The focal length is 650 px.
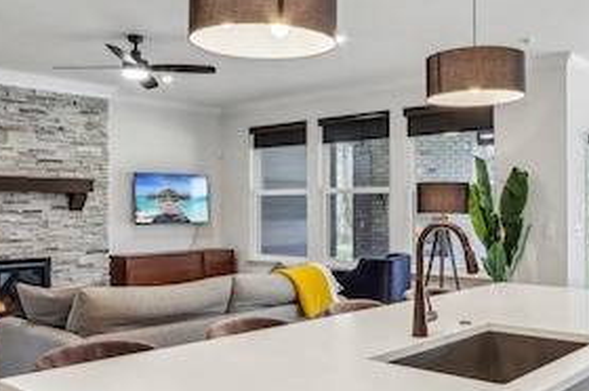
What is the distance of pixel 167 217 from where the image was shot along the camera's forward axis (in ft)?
27.8

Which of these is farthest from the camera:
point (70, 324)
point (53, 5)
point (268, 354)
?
point (53, 5)

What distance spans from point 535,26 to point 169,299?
3.31 m

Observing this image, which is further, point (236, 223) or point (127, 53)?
point (236, 223)

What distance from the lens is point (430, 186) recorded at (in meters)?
5.49

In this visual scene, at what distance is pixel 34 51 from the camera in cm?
590

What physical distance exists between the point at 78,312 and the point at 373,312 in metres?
1.62

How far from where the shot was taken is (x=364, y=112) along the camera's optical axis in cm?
739

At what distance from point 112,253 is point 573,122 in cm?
541

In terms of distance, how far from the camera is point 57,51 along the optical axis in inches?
232

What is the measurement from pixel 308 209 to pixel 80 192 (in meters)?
2.65

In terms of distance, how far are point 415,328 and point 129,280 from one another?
19.1 feet

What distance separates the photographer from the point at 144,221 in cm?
827

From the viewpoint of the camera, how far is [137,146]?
8336 millimetres

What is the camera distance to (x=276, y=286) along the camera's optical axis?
4.15 metres

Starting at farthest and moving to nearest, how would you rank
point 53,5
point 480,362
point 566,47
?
point 566,47 → point 53,5 → point 480,362

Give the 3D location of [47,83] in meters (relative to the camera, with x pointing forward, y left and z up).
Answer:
(7.03, 2.56, 1.17)

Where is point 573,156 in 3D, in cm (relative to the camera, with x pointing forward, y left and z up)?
(572, -251, 35)

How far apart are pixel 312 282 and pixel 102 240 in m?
3.90

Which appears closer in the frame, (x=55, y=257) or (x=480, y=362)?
(x=480, y=362)

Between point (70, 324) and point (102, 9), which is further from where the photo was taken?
point (102, 9)

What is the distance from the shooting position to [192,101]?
8.54 metres

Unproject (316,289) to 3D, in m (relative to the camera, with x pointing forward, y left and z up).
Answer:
(4.33, -0.15, -0.62)
